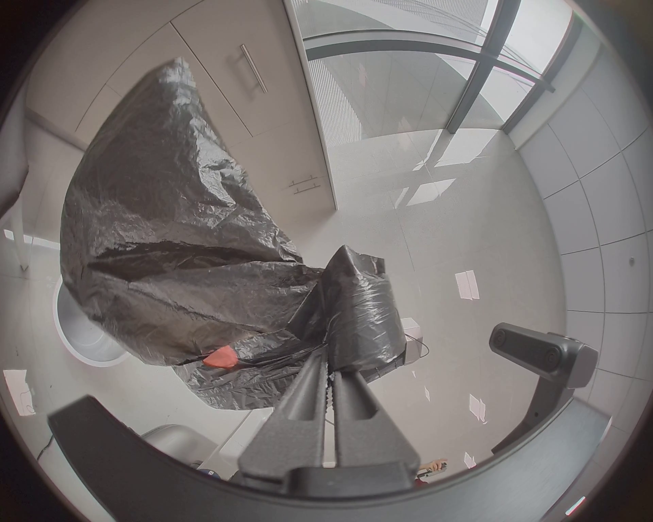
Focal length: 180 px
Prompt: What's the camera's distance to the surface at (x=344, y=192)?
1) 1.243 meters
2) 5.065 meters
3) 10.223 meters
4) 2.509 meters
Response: 1)

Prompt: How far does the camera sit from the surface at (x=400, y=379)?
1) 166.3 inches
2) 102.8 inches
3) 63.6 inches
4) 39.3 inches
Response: 4)

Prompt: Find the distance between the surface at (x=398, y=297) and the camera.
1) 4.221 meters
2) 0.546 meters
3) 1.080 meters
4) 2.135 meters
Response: 3)

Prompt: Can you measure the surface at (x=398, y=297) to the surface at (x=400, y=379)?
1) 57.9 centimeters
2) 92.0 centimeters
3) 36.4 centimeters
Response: 1)

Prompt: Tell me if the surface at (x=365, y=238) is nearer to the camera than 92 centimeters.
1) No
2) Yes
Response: 1)

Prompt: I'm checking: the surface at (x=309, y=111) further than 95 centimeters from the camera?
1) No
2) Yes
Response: 1)

